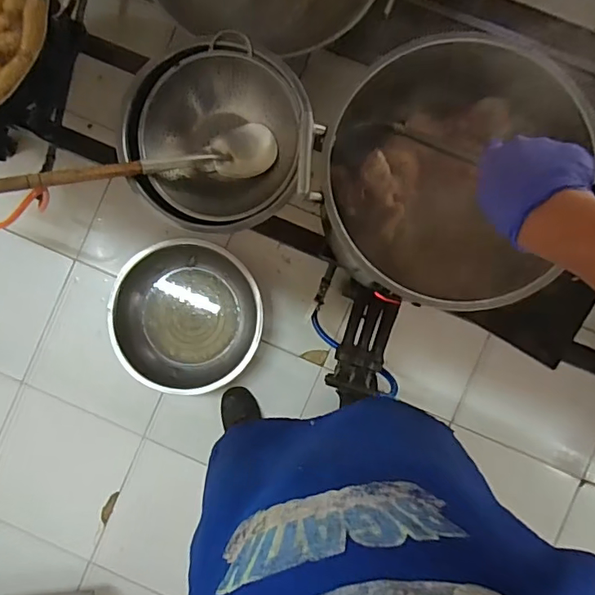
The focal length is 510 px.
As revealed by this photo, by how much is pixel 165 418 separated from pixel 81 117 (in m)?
0.873

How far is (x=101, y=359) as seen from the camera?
4.552 ft

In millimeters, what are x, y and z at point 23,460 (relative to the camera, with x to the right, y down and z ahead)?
(-774, 459, 1358)

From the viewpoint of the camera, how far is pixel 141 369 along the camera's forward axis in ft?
4.388

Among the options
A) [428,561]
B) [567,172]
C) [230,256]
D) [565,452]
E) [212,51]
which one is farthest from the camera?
[565,452]

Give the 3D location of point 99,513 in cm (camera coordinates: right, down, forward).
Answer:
(-55.6, 60.5, 136.6)

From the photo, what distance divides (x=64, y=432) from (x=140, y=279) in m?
0.495

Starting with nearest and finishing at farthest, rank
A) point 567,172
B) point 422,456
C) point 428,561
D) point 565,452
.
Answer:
point 428,561
point 567,172
point 422,456
point 565,452

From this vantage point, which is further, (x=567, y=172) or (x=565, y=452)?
(x=565, y=452)

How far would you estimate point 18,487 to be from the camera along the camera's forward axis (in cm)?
134.7

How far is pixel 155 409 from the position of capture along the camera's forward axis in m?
1.384

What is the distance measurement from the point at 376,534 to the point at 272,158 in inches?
35.28

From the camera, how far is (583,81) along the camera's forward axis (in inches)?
58.69

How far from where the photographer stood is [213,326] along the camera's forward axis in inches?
55.67

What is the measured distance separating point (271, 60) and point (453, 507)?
931 millimetres

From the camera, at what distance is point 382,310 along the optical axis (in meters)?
1.116

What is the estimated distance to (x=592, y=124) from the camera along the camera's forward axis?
76.3cm

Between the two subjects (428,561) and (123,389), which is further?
(123,389)

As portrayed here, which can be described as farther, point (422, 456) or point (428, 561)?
point (422, 456)

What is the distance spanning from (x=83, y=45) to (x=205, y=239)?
0.536 metres

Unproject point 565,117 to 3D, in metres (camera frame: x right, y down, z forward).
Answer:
(0.387, -0.262, 0.778)

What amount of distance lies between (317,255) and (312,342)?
406mm

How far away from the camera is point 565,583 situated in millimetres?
367
